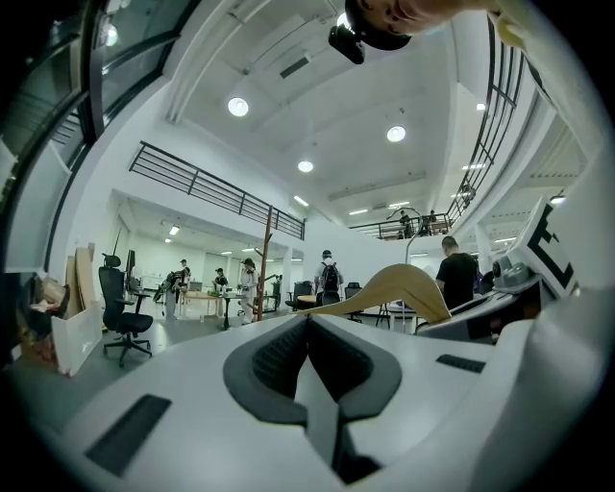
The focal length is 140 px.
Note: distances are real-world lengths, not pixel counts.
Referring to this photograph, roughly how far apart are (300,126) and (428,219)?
7.012 metres

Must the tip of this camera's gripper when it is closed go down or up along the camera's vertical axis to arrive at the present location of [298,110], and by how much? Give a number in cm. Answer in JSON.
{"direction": "up", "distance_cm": 411.9}

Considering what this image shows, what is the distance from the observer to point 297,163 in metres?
5.445

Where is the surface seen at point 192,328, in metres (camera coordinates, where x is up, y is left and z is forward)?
(-2.107, 2.859, 2.764)

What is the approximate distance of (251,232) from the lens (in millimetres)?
4831

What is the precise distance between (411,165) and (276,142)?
5.389 m

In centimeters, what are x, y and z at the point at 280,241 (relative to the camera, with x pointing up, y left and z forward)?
(9.7, 111.2, 587.3)

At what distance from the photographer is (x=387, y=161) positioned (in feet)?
15.842

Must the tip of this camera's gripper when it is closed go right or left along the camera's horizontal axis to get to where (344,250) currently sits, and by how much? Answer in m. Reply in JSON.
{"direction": "right", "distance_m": 1.543}

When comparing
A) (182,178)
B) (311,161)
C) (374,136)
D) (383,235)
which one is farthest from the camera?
(383,235)

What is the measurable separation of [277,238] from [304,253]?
171.3 centimetres

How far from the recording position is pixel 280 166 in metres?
5.569

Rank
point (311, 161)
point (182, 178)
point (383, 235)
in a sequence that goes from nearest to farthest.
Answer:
point (182, 178) < point (311, 161) < point (383, 235)

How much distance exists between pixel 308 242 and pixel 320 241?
0.643m

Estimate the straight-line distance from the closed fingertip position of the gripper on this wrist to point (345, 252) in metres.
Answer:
5.978

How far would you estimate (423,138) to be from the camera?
355.1cm

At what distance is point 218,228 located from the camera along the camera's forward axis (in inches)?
157.81

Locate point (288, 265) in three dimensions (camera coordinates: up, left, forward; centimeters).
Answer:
(-90.9, 77.3, 598.7)

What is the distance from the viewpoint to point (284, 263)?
5.988 metres

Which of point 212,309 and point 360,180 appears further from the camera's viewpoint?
point 360,180

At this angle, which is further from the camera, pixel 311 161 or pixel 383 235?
pixel 383 235

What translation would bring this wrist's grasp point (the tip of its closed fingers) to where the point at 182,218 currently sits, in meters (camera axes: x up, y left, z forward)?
(0.776, 3.559, 3.233)

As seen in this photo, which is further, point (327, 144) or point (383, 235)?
point (383, 235)

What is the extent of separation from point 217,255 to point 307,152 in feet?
21.174

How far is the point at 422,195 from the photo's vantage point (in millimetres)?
6062

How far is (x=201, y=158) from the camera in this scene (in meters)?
3.518

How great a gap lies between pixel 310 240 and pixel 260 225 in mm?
2639
